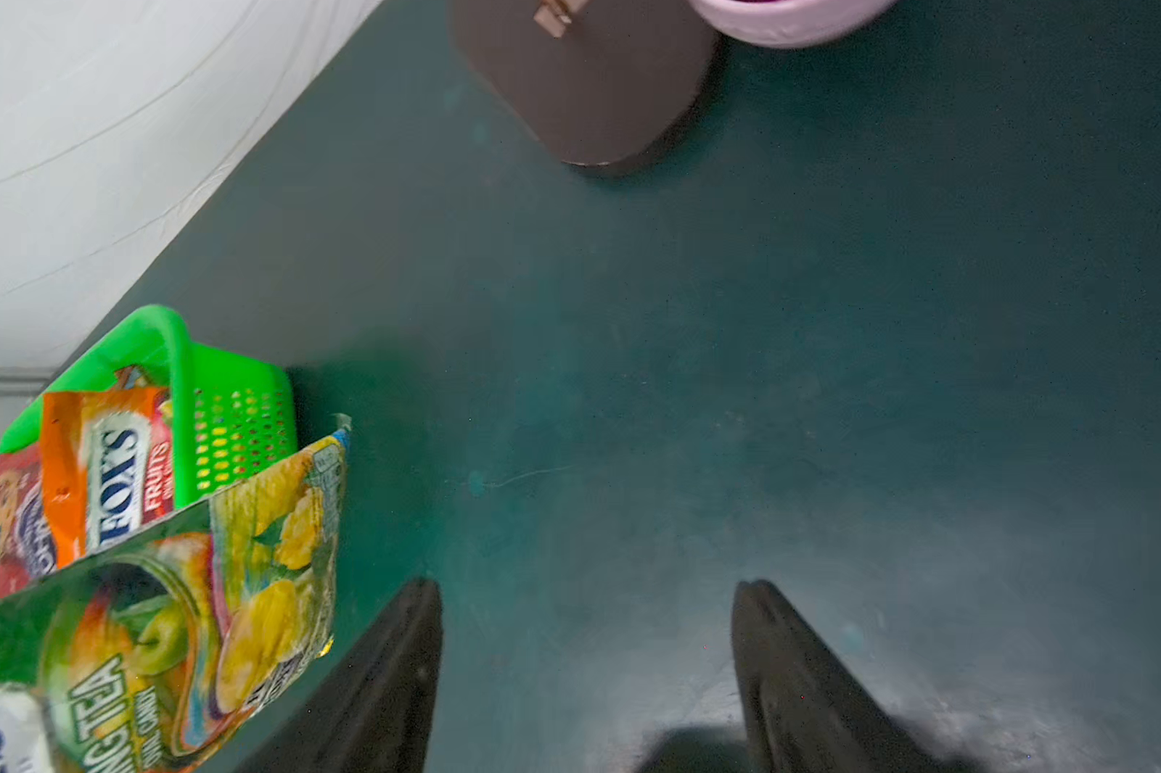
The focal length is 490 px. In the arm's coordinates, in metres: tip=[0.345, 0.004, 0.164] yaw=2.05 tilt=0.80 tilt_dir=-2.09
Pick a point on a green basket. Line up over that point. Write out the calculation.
Green basket: at (167, 339)
Where the gripper would land: (737, 512)
Error right in the image ≈ -0.343 m
Error up in the image ≈ 0.088 m
Image right, in the arm's axes = (cos(yaw), sin(yaw)) = (cos(2.05), sin(2.05)) = (-0.461, 0.887)
Image up, in the arm's axes = (-sin(yaw), cos(yaw)) = (-0.887, -0.461)
Move = error right × image right + error up × image up = -0.343 × (-0.461, 0.887) + 0.088 × (-0.887, -0.461) = (0.080, -0.345) m
Target = tip + move = (0.345, 0.004) + (0.080, -0.345) = (0.425, -0.341) m
Length of the move = √(0.080² + (-0.345)²) = 0.354 m
Lined up to begin with (within 0.02 m)? 0.354 ≥ 0.02, so no
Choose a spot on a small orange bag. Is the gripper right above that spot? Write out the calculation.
Small orange bag: at (107, 467)
Where the gripper would land: (737, 512)
Error right in the image ≈ -0.415 m
Error up in the image ≈ 0.007 m
Image right, in the arm's axes = (cos(yaw), sin(yaw)) = (cos(2.05), sin(2.05)) = (-0.461, 0.887)
Image up, in the arm's axes = (-sin(yaw), cos(yaw)) = (-0.887, -0.461)
Move = error right × image right + error up × image up = -0.415 × (-0.461, 0.887) + 0.007 × (-0.887, -0.461) = (0.185, -0.371) m
Target = tip + move = (0.345, 0.004) + (0.185, -0.371) = (0.530, -0.367) m
Length of the move = √(0.185² + (-0.371)²) = 0.415 m
Lined up (within 0.02 m)? 0.415 ≥ 0.02, so no
